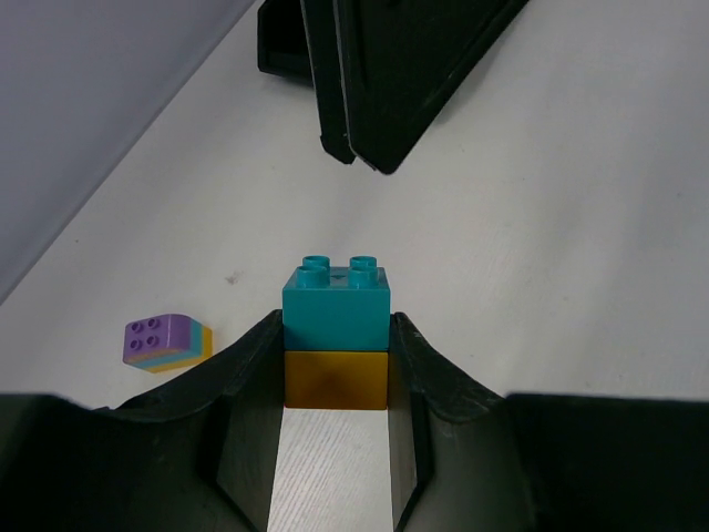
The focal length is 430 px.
Camera-to-cyan brick near column 336, row 302 range?
[A] 4.6 cm
[B] 12.4 cm
[C] 2.8 cm
[D] 7.6 cm
B
Not the pixel distance, the real one: how far is the spot at column 232, row 38 from the cyan brick near column 336, row 302?
[A] 18.2 cm
[B] 63.2 cm
[C] 33.9 cm
[D] 9.7 cm
B
At what distance from the camera does the orange brick near column 336, row 380 appear?
[A] 13.0 cm
[B] 74.4 cm
[C] 41.6 cm
[D] 23.2 cm
A
From where this photo was taken, how far away is the spot at column 699, row 287?
[A] 34.0 cm
[B] 18.6 cm
A
